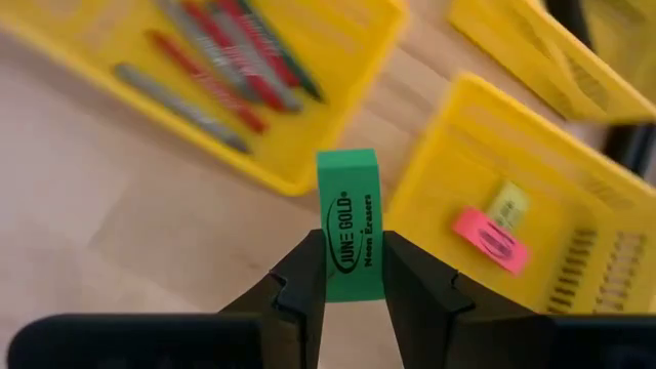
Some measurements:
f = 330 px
- Compute the norm of the vector from the surface at (84, 190) to the surface at (365, 176). Report lengths in millimetres. Leave out the unit.
= 171
- If I'm looking through this camera, how far away is the surface at (365, 176)? Report lengths in millimetres. Leave out the unit.
= 98
- Is it the case that the surface at (56, 289) is closer to the camera than the surface at (497, 77)? (Y/N)
= Y.
- I want to know how far the surface at (310, 51) is from the camera. Report lengths in millimetres. Leave out the unit.
= 211
- Distance of the surface at (56, 289) relative to the surface at (310, 51)? Report lengths in millimetres. Leave out the unit.
= 197
- What is the distance between the surface at (159, 196) and the surface at (497, 77), measured point to point? Report lengths in millimetres. Leave out the unit.
= 238
